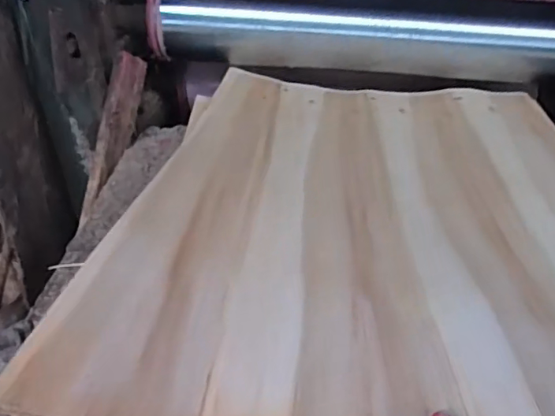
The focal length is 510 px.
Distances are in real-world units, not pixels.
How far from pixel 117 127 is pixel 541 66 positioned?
1.14 m

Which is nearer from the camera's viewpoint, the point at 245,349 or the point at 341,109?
the point at 245,349

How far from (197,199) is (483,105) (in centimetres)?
87.7

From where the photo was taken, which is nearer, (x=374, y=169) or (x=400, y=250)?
(x=400, y=250)

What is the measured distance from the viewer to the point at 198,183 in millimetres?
898

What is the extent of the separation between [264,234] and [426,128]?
2.228 feet

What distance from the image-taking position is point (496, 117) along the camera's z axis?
130.4 cm

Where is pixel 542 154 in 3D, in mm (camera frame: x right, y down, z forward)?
(593, -116, 1141)

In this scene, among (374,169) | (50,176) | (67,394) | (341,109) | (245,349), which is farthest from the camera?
(50,176)

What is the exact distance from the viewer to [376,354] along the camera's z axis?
512mm

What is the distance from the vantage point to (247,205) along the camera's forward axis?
859mm

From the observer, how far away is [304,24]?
1.40m

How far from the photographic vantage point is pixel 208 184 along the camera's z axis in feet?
2.97

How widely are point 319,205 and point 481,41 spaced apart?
86.1 cm

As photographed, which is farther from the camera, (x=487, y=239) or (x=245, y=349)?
(x=487, y=239)

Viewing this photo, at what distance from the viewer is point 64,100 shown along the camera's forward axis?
1.33 m

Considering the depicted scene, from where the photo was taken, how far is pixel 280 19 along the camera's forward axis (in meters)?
1.43

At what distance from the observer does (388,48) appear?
151.9cm

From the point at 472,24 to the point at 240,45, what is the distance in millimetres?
629

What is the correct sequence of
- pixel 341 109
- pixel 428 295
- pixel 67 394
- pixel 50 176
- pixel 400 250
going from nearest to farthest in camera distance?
1. pixel 67 394
2. pixel 428 295
3. pixel 400 250
4. pixel 341 109
5. pixel 50 176

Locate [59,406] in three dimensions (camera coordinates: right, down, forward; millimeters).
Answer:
(-183, 168, 415)

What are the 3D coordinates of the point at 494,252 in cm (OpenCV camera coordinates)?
(34.1, 7.2, 78.3)

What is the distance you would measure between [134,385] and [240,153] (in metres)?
0.67
